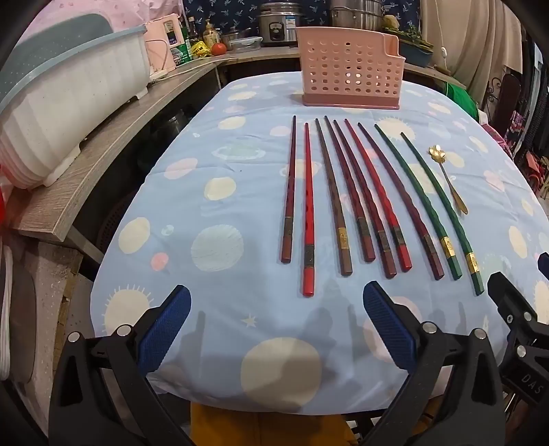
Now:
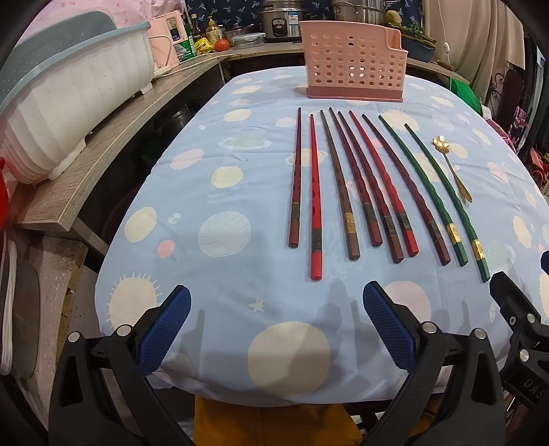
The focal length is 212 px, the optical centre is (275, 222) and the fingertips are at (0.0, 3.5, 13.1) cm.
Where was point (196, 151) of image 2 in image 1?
[190, 160]
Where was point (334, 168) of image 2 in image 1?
[328, 181]
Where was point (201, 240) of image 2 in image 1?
[194, 254]
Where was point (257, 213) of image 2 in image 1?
[249, 227]
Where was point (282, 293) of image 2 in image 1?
[275, 308]
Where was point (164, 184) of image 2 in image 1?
[158, 194]
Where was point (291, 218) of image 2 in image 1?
[284, 233]
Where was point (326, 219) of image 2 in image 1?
[319, 234]
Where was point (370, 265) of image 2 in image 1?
[362, 280]
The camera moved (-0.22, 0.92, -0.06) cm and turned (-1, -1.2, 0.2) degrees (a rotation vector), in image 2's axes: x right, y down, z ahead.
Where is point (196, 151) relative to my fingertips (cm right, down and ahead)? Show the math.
Match in image 1: (190, 160)
Lens distortion: small
Corrected for the turn = (190, 160) rotated by (1, 1.2, -0.2) degrees = (194, 157)
Shift in y = 157 - 151 = 6 px, too small to triangulate
Depth ~ 26.4 cm
Right of the camera ~ -10.8 cm
Down from the camera ~ -9.8 cm
From the fingertips = (right, down, depth) - fingertips = (-10.8, -9.8, 26.4) - (0.0, 3.5, 13.1) = (-10.8, -13.3, 13.3) cm
Would the fingertips close on that exact spot? no
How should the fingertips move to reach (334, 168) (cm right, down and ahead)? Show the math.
Match in image 1: (328, 181)
Lens distortion: small
Corrected for the turn = (328, 181) rotated by (1, 1.2, -0.2) degrees = (333, 177)
Shift in y = 177 - 168 = 9 px, too small to triangulate
Depth ~ 20.6 cm
Right of the camera ~ 6.1 cm
Down from the camera ~ -5.5 cm
From the fingertips = (right, down, depth) - fingertips = (6.1, -5.5, 20.6) - (0.0, 3.5, 13.1) = (6.1, -9.0, 7.5) cm
Would the fingertips close on that exact spot? no
